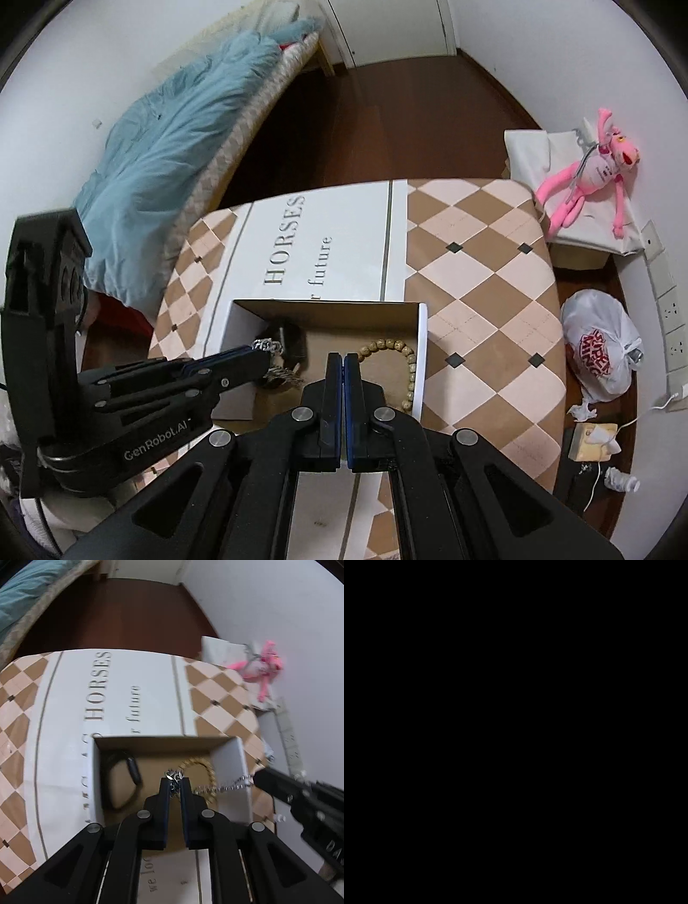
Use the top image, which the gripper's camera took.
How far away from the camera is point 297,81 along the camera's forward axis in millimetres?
1696

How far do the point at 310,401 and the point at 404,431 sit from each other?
0.119 ft

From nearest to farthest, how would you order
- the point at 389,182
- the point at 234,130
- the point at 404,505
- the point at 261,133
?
the point at 404,505 < the point at 389,182 < the point at 234,130 < the point at 261,133

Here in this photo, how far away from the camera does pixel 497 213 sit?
263 mm

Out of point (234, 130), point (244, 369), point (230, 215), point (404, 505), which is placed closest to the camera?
point (404, 505)

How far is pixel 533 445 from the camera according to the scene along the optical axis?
162 mm

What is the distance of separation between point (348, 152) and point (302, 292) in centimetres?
98.7

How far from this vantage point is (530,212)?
9.77 inches

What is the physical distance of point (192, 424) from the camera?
0.294 ft

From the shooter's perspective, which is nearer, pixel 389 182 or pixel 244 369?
pixel 244 369

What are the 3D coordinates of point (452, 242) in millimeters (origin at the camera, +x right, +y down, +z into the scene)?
(120, -55, 268)

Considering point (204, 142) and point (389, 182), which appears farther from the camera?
point (204, 142)

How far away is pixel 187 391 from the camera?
102mm

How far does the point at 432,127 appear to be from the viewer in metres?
0.99

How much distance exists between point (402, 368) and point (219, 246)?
0.33 meters

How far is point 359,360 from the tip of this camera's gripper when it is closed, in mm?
120

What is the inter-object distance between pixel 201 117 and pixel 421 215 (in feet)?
2.05

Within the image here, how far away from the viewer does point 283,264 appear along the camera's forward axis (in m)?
0.33

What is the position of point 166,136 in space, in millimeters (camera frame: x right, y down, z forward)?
(-447, -396, 477)

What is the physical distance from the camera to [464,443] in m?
0.06

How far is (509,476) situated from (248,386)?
0.26 m

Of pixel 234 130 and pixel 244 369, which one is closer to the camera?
pixel 244 369

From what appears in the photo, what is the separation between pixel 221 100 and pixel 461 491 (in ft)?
2.84

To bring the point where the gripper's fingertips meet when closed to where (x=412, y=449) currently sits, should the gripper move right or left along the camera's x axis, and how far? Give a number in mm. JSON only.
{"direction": "right", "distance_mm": 19}

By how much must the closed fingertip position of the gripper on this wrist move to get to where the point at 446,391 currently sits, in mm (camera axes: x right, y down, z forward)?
(93, 51, 83)

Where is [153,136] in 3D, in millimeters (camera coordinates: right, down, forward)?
(-658, -545, 627)

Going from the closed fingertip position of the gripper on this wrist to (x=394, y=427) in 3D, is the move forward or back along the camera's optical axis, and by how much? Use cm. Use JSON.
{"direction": "back", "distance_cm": 5.7}
